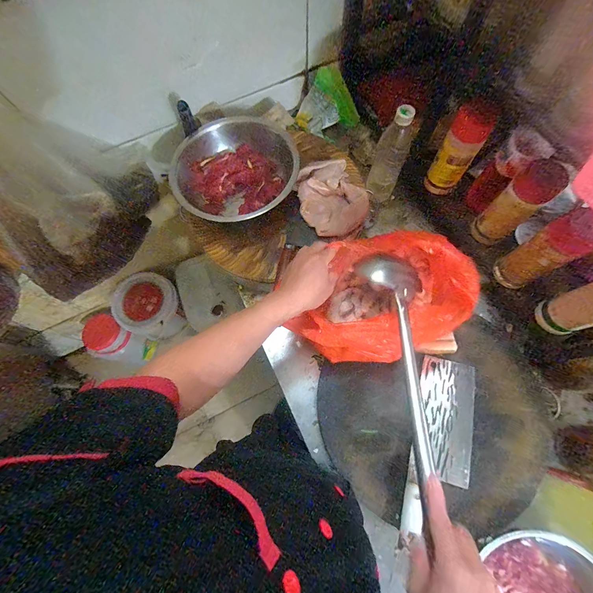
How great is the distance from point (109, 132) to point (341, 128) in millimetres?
516

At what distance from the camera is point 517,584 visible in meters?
0.45

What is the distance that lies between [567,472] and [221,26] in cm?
103.8

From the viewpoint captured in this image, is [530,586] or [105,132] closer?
[530,586]

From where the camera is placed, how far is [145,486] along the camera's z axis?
55.7cm

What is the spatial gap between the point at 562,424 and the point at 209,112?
3.197ft

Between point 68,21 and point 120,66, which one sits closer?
point 68,21

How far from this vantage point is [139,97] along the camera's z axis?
23.23 inches

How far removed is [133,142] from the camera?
64.4cm

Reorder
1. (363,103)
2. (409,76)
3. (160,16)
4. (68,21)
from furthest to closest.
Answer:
(363,103), (409,76), (160,16), (68,21)

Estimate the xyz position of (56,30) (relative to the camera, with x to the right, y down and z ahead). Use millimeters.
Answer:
(-375, -416, 451)

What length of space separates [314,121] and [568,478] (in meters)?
0.89

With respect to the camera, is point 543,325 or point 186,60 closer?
point 543,325

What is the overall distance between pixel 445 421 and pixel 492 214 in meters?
0.39

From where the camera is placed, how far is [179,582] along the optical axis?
483 mm

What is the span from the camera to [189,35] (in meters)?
0.55

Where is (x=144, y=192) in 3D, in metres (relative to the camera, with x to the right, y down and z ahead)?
(-0.371, -0.253, 0.703)

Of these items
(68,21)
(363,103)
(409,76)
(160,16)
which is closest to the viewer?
(68,21)

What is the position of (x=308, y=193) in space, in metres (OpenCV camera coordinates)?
(0.026, -0.214, 0.596)

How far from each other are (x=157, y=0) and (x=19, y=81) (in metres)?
0.27

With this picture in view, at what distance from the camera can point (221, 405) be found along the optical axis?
1.28 m

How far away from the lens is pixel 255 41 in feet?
2.03

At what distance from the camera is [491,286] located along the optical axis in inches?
22.80
